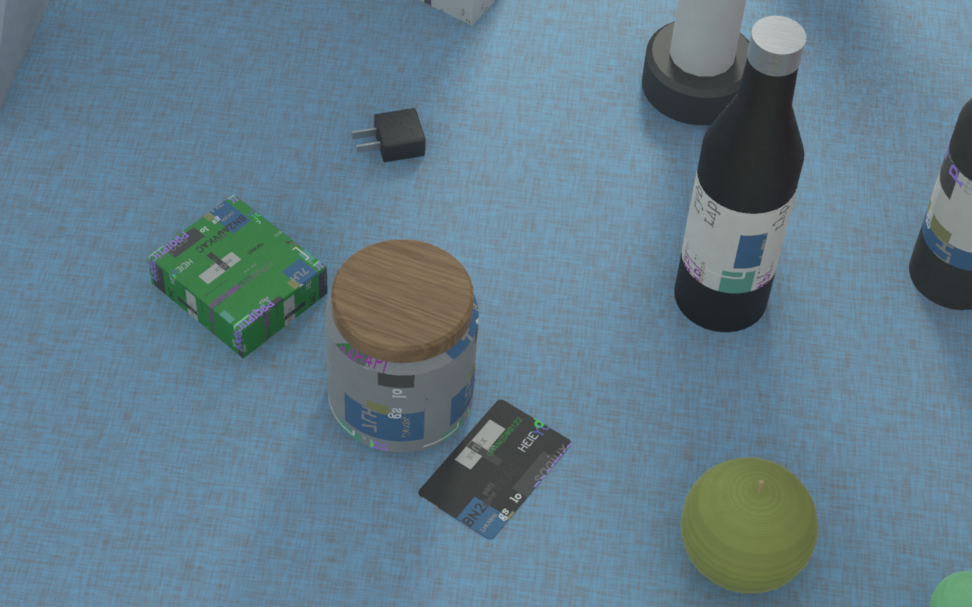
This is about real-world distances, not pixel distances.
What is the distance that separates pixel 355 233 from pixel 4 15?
0.26m

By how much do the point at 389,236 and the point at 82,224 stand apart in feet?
0.65

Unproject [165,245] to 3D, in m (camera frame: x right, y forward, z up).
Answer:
(-0.200, 1.237, 0.036)

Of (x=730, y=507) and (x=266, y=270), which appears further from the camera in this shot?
(x=266, y=270)

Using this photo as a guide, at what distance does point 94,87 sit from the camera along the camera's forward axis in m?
1.36

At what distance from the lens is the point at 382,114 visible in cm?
132.8

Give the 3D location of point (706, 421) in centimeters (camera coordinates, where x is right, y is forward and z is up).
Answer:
(13.4, 120.8, -7.2)

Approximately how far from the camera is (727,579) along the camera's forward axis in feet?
3.61

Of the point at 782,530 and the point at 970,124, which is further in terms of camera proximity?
the point at 970,124

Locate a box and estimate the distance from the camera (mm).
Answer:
(238, 275), 1225 mm

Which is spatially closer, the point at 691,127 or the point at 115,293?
the point at 115,293

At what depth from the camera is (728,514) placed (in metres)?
1.09

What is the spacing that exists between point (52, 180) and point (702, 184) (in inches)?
17.08

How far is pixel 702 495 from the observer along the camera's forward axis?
1104 millimetres

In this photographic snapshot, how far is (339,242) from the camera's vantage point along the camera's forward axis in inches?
50.45

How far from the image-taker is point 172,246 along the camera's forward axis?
4.056 ft

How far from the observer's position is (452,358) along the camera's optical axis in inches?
44.20

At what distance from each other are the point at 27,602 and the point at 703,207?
0.45 m

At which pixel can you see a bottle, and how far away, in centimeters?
[744,187], 114.3 centimeters
